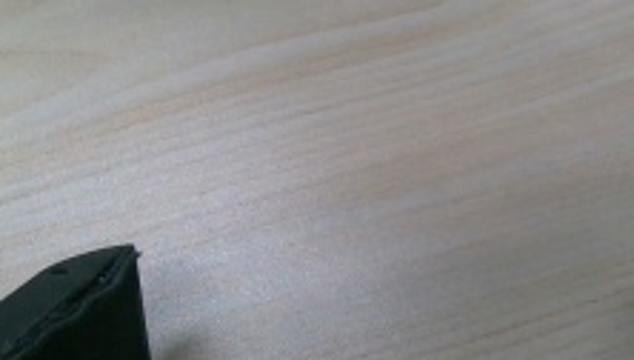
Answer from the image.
Question: What's the camera depth reading for the point at <192, 61>? In centimeters, please.
Answer: 13.6 cm

Question: how far between the point at <55, 272> and the point at <512, 252>
In centimeters, please.
Answer: 7.2 cm

Question: What's the range from the camera to the point at <55, 272>? In centimeters, please.
Answer: 8.3 cm

Question: How far is the point at <535, 281> from me, looking through this camera? In centimeters, please.
Answer: 10.3 cm

Question: Checking: how far is the point at <244, 258> from my camera right now? In centimeters, please.
Answer: 11.1 cm

Question: Does the point at <118, 12> lie farther from the camera than the point at <578, 278>?
Answer: Yes

